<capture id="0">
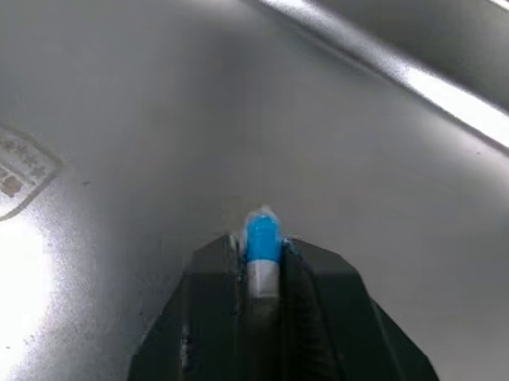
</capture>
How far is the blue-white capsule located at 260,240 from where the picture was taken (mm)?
100
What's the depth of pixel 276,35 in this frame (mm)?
144
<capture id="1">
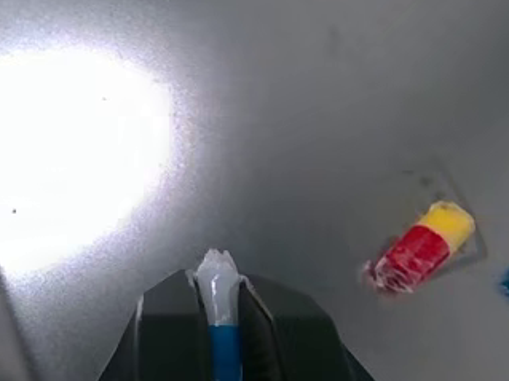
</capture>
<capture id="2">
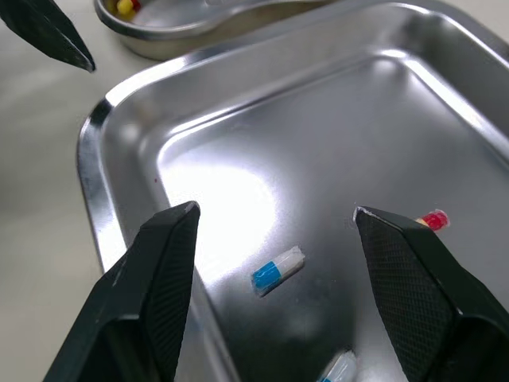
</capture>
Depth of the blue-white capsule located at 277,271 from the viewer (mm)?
132
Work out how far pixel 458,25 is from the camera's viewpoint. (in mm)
163
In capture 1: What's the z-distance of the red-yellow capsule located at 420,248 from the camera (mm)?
115
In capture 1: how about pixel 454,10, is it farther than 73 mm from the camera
Yep
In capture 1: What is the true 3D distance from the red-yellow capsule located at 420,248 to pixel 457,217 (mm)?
10
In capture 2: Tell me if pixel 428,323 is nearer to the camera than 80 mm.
Yep
